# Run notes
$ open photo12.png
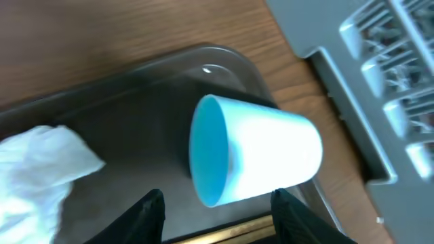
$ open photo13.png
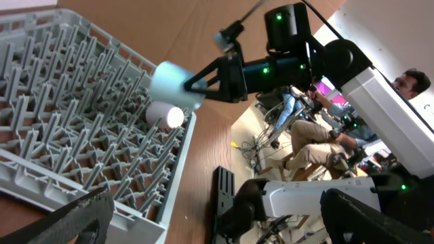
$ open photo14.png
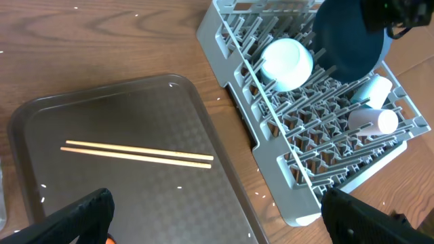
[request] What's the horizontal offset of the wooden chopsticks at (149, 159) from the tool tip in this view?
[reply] 0.117 metres left
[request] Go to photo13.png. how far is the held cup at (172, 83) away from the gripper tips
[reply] Approximately 0.321 metres
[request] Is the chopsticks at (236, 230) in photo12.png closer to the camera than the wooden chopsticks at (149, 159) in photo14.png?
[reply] Yes
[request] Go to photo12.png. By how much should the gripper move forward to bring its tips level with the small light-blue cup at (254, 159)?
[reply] Approximately 0.037 metres
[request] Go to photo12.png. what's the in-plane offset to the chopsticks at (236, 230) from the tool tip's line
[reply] 0.016 metres right, 0.090 metres down
